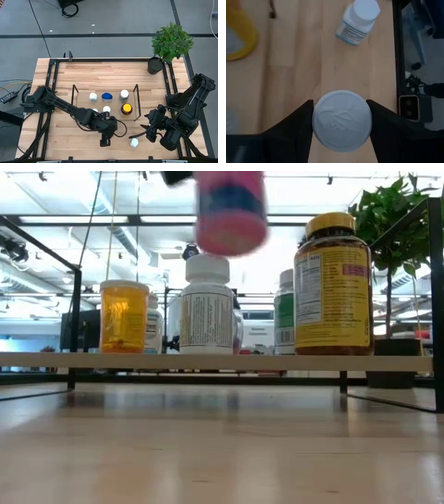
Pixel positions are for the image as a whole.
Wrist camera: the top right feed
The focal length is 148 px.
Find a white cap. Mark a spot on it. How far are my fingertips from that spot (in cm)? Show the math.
Where the fingertips would meet: at (341, 108), depth ≈ 11.0 cm
White cap: at (341, 120), depth ≈ 8.9 cm
Ahead = object depth − fingertip depth = 8.9 − 11.0 = -2.1 cm
Right of the fingertips ≈ -0.2 cm
Down from the fingertips ≈ 0.4 cm
Straight-line distance = √(ahead² + right² + down²) = √((-2.1)² + (-0.2)² + 0.4²) = 2.1 cm
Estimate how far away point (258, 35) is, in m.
0.215
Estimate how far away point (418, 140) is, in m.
0.054
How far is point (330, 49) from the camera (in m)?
0.275
